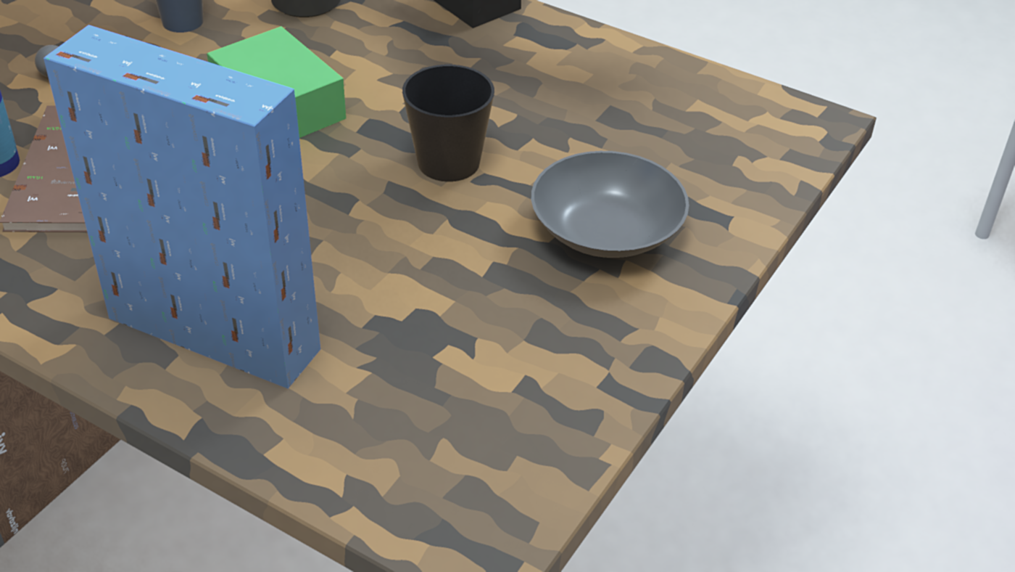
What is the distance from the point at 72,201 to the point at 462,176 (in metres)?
0.379

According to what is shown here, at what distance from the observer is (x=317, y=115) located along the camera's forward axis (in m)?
1.366

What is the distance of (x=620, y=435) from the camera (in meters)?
1.082

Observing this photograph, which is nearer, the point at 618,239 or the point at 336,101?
the point at 618,239

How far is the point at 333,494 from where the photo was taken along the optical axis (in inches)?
40.52

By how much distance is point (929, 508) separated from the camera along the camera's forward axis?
2125 mm

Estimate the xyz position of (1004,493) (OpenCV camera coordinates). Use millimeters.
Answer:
(814, 339, 2152)

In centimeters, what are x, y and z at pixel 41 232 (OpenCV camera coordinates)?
(-44.3, -5.1, 124.9)

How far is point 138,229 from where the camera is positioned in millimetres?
1062

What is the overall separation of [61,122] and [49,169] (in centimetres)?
30.0

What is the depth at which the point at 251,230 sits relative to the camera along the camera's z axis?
3.275 ft

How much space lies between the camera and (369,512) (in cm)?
101.8

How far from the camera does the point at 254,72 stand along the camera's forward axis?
1362 millimetres

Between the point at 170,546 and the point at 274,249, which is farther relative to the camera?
the point at 170,546

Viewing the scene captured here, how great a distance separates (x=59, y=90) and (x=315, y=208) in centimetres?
33.4

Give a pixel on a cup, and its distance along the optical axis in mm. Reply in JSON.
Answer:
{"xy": [448, 136], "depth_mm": 1271}

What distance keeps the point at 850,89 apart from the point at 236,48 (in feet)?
6.368

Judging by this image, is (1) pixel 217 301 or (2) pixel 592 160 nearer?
(1) pixel 217 301
